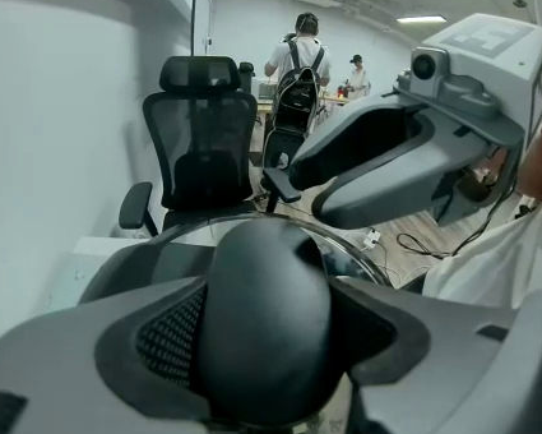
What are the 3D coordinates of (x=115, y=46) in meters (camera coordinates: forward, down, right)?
(0.446, -0.648, -0.631)

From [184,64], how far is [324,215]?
3.018 ft

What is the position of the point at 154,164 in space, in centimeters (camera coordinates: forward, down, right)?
(109.2, -32.1, -75.1)

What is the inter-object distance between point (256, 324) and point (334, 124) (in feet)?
0.393

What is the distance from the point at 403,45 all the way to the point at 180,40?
5.526 m

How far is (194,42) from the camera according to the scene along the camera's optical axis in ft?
2.332

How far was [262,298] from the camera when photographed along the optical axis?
0.082 m

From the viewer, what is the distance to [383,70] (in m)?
3.530

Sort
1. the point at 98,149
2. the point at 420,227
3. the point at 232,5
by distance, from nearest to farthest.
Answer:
the point at 98,149, the point at 420,227, the point at 232,5

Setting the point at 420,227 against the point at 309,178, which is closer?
the point at 309,178

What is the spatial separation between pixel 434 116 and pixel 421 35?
6870 millimetres

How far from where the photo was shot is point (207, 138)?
0.825 metres

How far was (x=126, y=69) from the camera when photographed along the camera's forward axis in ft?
1.911

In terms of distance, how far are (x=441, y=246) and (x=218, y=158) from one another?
2.305m

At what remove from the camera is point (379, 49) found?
127.41 inches

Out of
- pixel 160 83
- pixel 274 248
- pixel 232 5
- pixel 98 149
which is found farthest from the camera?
pixel 232 5

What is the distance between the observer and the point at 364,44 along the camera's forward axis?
315.3cm

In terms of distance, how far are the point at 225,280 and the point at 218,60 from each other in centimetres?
93.9

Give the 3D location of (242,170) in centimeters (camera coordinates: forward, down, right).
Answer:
(96.6, -23.9, -14.6)

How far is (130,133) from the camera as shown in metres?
0.742

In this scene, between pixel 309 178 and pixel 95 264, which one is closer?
pixel 309 178

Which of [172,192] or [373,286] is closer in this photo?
[373,286]

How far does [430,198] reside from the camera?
0.244 ft
